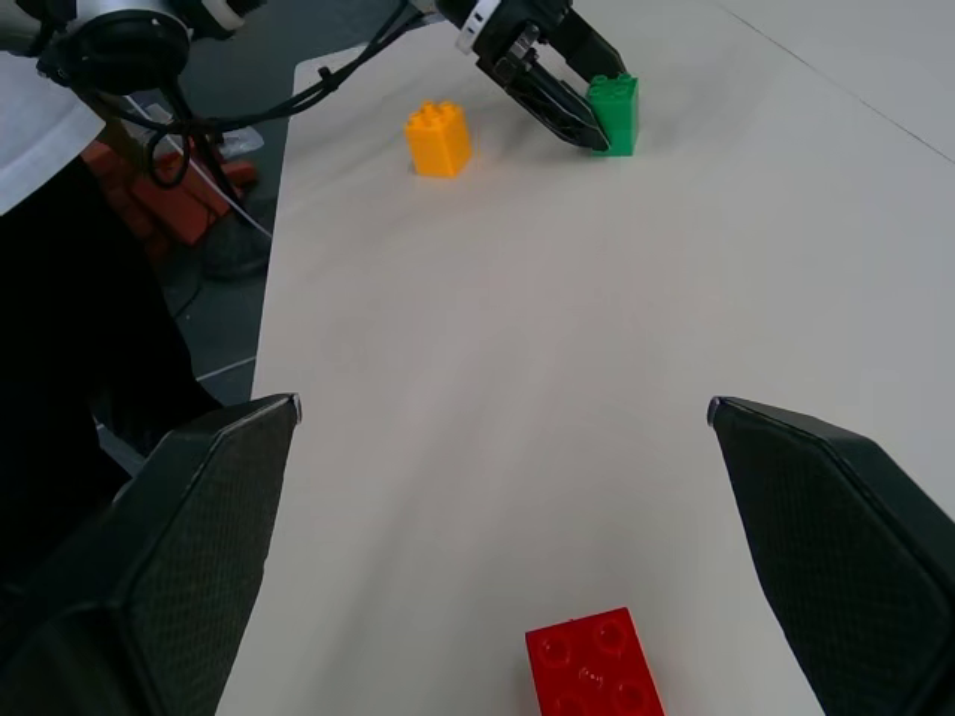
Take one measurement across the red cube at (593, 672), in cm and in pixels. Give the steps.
Physical size: about 3.0 cm
Edges: (534, 687), (646, 660)
Size in pixels = sqrt((646 - 534)^2 + (687 - 660)^2) = 115 px
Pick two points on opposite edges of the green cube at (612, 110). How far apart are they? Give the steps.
Physical size: about 4.6 cm
Edges: (612, 78), (612, 155)
Size in pixels = 155 - 78 = 77 px
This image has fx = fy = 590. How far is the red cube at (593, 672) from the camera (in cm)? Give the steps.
Distance from the camera = focal length * physical size / size in pixels = 590 * 3.0 / 115 = 15.4 cm
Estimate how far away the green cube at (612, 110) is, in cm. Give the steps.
Distance from the camera = focal length * physical size / size in pixels = 590 * 4.6 / 77 = 35.2 cm
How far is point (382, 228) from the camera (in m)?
0.391
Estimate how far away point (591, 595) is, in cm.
19.6
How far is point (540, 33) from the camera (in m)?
0.344
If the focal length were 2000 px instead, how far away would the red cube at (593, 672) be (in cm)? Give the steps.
Distance from the camera = focal length * physical size / size in pixels = 2000 * 3.0 / 115 = 52.2 cm
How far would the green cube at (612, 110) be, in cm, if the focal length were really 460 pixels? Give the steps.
Distance from the camera = focal length * physical size / size in pixels = 460 * 4.6 / 77 = 27.5 cm
